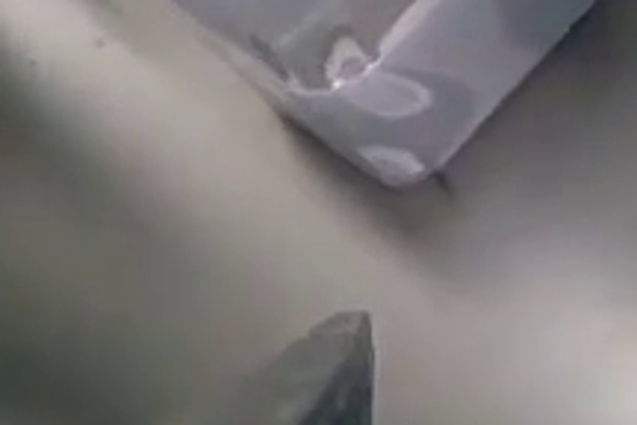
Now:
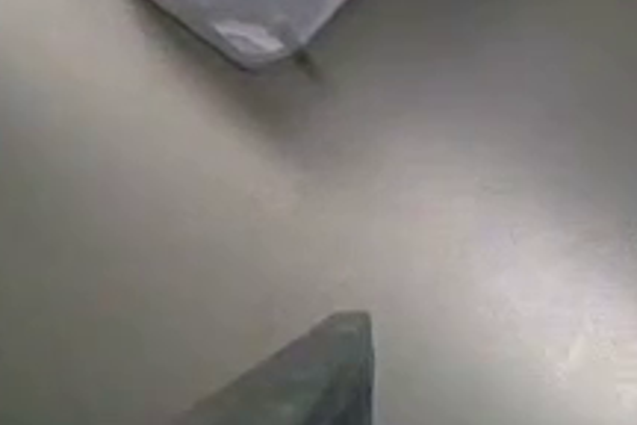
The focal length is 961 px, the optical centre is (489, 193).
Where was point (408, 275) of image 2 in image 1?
[542, 380]
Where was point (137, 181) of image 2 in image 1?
[294, 294]
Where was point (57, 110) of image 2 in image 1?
[225, 231]
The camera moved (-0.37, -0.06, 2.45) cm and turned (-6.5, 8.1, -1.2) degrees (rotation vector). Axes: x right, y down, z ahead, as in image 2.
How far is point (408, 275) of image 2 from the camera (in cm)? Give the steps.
Match in image 1: (542, 380)
Lens distortion: small
Without the rotation = (542, 380) rotated by (6.5, -8.1, 1.2) degrees = (403, 269)
Disparity in y = 269 - 275 = -6 px, too small to triangulate
Depth by eye ≈ 32.9 cm
